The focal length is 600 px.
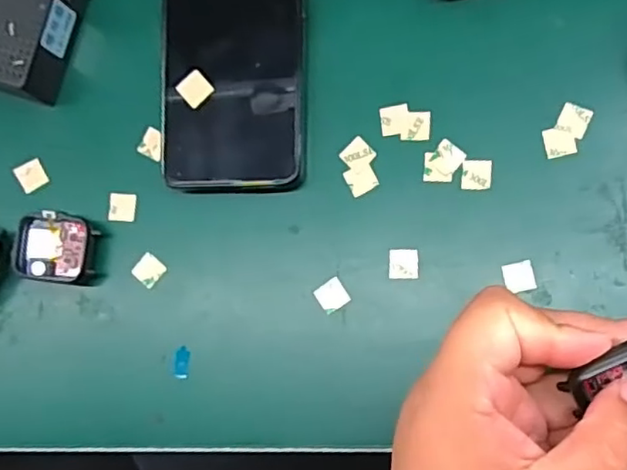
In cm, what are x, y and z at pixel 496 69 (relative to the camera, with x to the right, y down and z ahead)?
(10.0, -8.7, 32.7)

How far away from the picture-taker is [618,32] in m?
0.310

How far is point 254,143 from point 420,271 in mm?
113

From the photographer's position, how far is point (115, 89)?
15.62 inches

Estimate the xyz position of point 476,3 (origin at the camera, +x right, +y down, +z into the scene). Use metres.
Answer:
(0.091, -0.123, 0.336)

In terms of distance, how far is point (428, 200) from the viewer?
1.060 feet

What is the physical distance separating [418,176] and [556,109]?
0.080 m

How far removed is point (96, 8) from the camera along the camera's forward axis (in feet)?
1.336

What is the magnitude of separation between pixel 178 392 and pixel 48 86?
19.1cm

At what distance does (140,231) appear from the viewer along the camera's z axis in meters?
0.369

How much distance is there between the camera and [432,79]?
0.335 m

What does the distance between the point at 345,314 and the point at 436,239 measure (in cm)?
6.3

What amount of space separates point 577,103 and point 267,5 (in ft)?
0.568

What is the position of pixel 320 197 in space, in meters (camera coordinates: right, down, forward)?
(0.006, -0.019, 0.339)

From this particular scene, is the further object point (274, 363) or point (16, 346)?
point (16, 346)

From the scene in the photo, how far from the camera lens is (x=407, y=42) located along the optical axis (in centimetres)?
34.3

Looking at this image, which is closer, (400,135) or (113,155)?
(400,135)

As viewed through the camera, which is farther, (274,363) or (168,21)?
(168,21)

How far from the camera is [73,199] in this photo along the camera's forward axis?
14.97 inches

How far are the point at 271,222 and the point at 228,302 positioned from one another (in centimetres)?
5.1

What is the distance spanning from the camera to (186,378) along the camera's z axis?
343 mm
